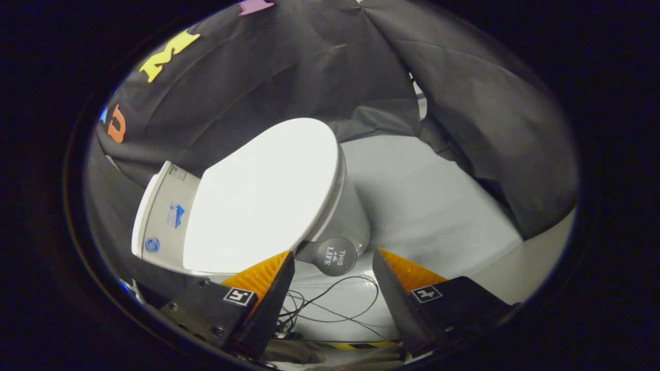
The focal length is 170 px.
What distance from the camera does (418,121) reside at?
699 mm

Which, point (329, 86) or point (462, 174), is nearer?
point (462, 174)

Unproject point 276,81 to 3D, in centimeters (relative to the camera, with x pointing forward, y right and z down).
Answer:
(62.3, -29.4, -61.1)

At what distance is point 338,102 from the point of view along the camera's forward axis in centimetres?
79.9

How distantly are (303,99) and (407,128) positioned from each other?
0.577 m

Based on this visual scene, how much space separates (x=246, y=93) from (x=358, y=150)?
0.693m

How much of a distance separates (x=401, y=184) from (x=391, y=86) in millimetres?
530

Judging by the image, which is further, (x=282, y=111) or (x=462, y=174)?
(x=282, y=111)

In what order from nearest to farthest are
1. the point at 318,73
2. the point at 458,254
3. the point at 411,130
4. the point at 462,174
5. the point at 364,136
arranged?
the point at 458,254 → the point at 462,174 → the point at 318,73 → the point at 411,130 → the point at 364,136

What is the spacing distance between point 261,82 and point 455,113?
33.55 inches

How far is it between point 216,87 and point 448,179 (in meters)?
1.170

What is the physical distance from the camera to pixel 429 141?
653 millimetres

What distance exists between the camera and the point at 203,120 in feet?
2.120

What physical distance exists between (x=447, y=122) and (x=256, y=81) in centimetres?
87.0

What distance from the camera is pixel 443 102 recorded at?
0.380 m

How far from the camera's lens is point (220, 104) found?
611 mm

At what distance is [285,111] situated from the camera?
80.4 cm

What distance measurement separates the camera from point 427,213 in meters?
0.483

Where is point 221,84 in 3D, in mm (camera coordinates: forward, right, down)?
(509, -567, -596)

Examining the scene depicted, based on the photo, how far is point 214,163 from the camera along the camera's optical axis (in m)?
0.951

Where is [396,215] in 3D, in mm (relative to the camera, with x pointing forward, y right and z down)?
(528, 209, 105)

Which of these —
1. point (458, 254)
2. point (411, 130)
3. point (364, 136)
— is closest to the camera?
point (458, 254)

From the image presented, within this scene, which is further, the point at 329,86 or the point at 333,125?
the point at 333,125
